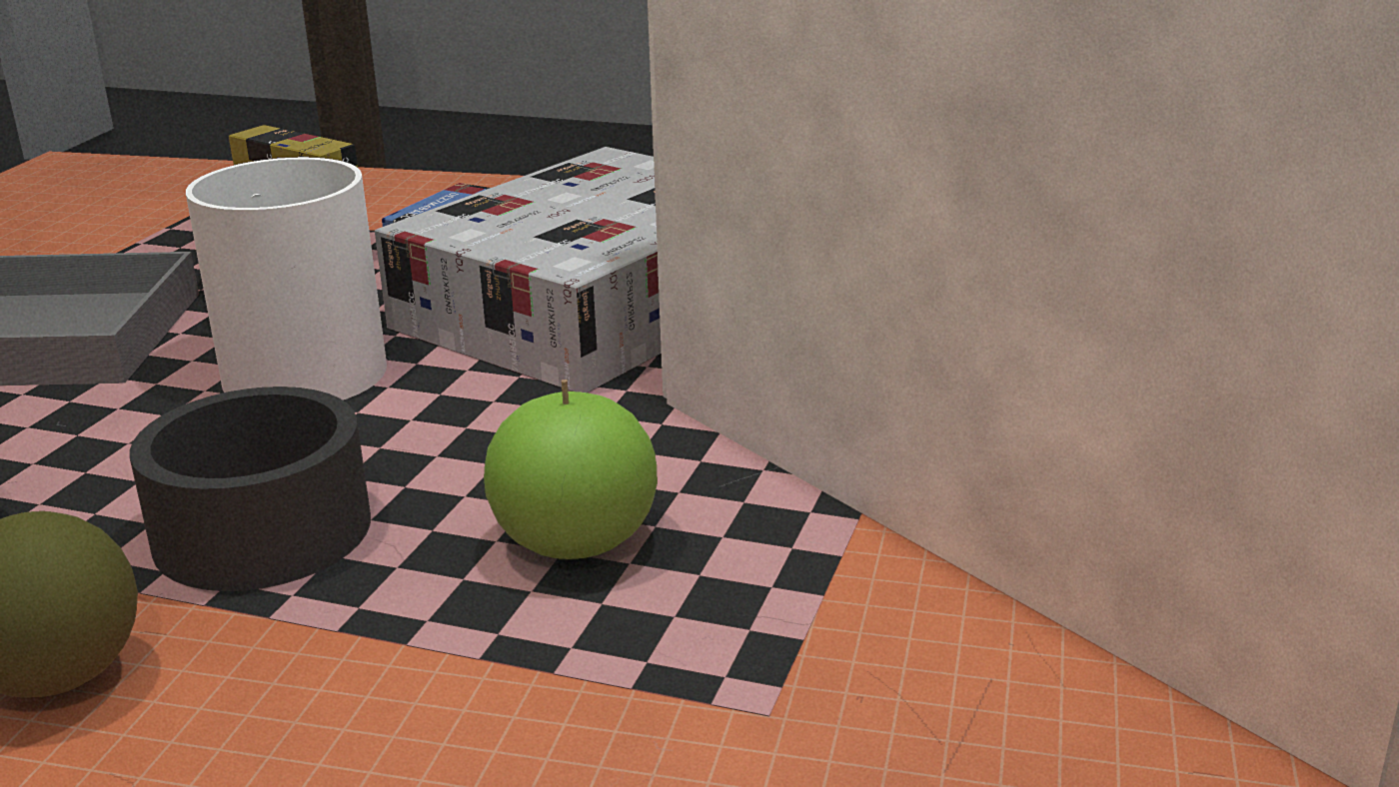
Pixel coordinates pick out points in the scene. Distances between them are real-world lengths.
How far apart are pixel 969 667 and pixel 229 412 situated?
340 millimetres

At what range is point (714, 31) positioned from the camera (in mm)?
611

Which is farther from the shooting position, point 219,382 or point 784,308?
point 219,382

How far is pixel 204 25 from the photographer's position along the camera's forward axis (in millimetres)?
4263

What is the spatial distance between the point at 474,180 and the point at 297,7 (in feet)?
10.993

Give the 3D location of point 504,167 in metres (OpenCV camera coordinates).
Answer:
(-0.491, -0.569, 3.605)

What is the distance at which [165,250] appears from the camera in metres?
0.953

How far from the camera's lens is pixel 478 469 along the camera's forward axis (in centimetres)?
67.1

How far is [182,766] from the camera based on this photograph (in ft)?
1.602

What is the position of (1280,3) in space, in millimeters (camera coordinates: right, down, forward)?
(165, -111, 406)

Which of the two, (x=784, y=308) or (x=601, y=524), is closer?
(x=601, y=524)

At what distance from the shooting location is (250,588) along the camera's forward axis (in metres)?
0.584

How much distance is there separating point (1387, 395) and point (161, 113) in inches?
166.31

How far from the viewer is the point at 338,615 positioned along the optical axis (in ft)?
1.857

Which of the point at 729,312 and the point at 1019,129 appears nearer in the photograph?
the point at 1019,129

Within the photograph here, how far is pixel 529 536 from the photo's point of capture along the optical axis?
0.574 m

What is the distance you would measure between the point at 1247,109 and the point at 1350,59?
0.114ft
